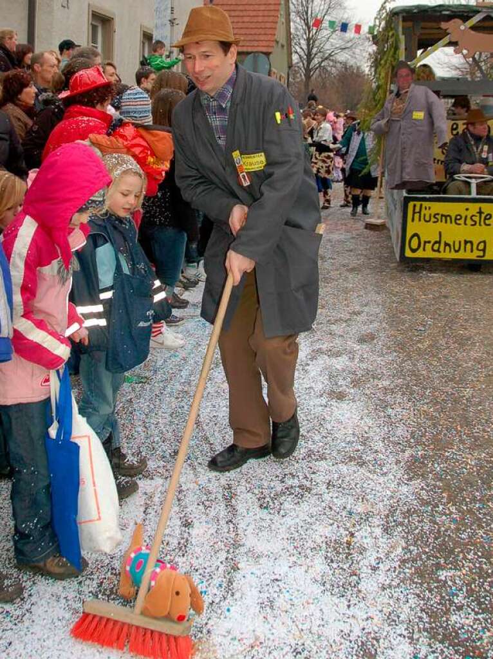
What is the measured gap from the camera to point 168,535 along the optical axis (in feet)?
8.41

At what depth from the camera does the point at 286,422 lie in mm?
3162

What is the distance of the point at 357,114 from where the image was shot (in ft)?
28.8

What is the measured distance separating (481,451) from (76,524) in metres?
2.05

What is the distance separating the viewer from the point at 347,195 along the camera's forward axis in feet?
39.3

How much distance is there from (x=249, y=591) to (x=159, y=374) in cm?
206

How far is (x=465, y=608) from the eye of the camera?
2.21m

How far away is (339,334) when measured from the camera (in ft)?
16.6

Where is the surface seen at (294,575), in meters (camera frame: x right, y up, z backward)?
(0.17, -0.90, -2.36)

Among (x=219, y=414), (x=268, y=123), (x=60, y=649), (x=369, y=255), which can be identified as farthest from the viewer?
(x=369, y=255)

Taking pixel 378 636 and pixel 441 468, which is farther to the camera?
pixel 441 468

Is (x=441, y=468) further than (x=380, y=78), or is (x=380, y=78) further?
(x=380, y=78)

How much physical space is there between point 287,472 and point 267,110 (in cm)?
164

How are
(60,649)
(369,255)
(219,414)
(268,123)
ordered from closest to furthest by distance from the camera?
(60,649), (268,123), (219,414), (369,255)

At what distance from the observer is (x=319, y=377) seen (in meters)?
4.19

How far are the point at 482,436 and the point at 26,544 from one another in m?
2.34

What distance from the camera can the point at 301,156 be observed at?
2750 millimetres

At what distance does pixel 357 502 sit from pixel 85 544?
1169 millimetres

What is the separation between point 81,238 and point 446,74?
831 centimetres

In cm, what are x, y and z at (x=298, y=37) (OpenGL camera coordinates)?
(382, 2157, -4772)

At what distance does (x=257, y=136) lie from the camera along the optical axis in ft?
8.97

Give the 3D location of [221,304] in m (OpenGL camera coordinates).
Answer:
(-0.10, 0.10, -2.52)

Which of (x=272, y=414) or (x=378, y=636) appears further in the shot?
(x=272, y=414)
